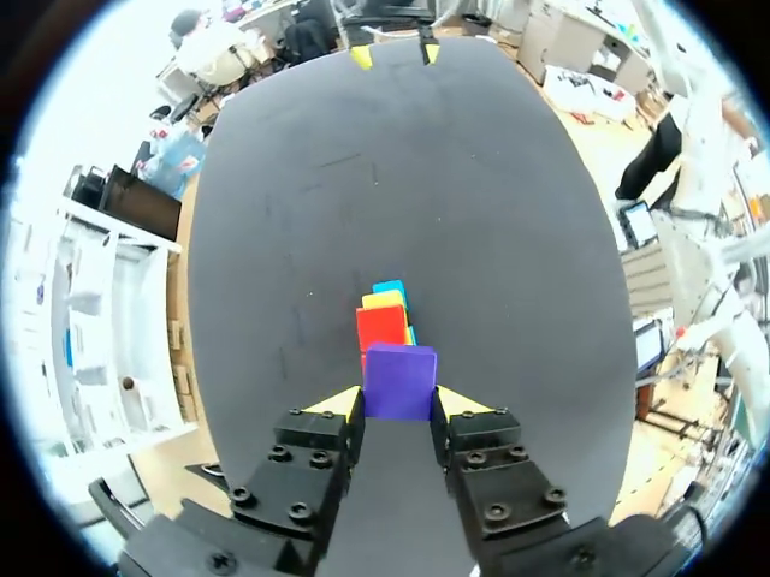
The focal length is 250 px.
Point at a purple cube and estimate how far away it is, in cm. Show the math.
Pixel: (400, 375)
Edges: (365, 380), (435, 384)
Apparent size = √((435 - 365)² + (384 - 380)²) = 70 px
Actual size ≈ 3.1 cm
Depth = focal length · actual size / apparent size = 250 · 3.1 / 70 = 11.1 cm
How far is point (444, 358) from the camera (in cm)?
27.6
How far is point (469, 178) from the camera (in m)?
0.301
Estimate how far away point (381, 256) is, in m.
0.298
